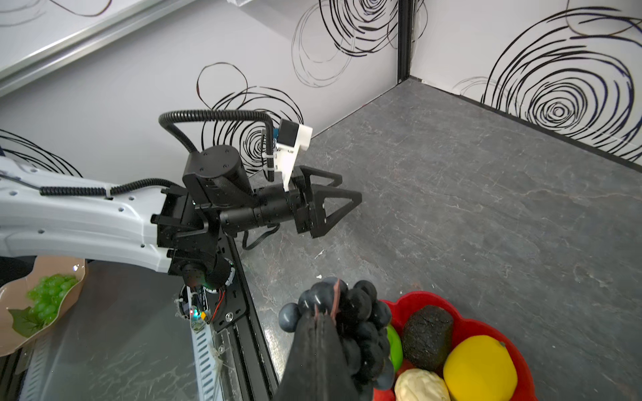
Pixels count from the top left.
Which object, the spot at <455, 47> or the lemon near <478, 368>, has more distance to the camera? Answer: The spot at <455, 47>
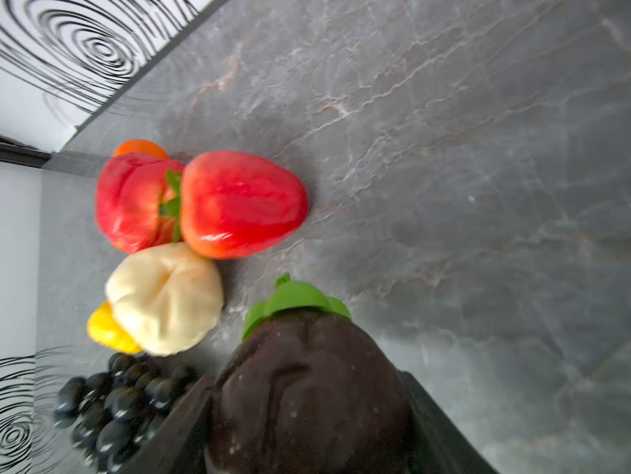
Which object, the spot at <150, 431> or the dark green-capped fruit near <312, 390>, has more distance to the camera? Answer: The spot at <150, 431>
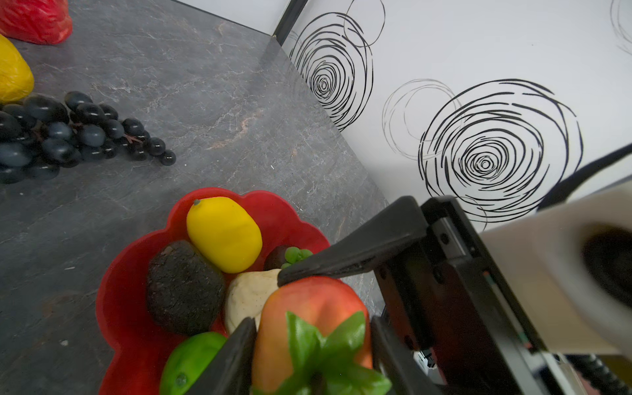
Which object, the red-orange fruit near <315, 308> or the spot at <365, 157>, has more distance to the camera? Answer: The spot at <365, 157>
